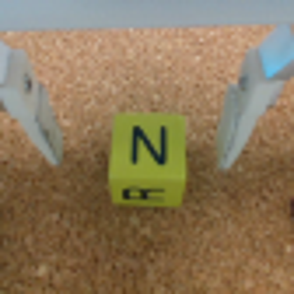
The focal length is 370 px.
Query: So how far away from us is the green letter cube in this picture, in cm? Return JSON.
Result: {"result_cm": 16.7}
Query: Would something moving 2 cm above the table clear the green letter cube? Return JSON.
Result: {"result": false}
